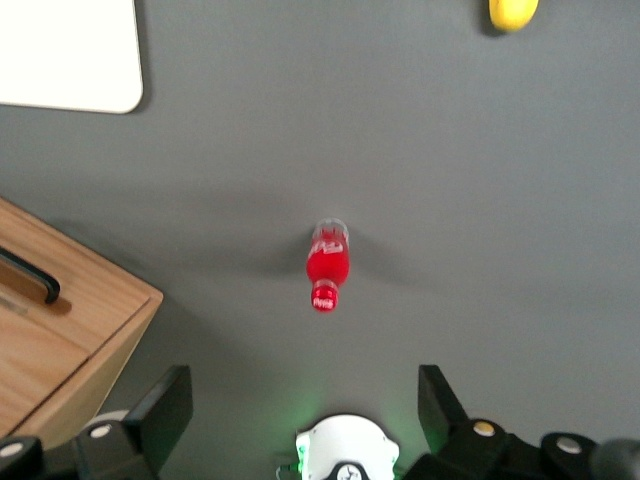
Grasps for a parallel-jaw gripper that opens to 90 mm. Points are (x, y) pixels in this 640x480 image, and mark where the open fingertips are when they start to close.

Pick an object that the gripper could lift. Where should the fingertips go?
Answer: [[291, 287], [358, 277]]

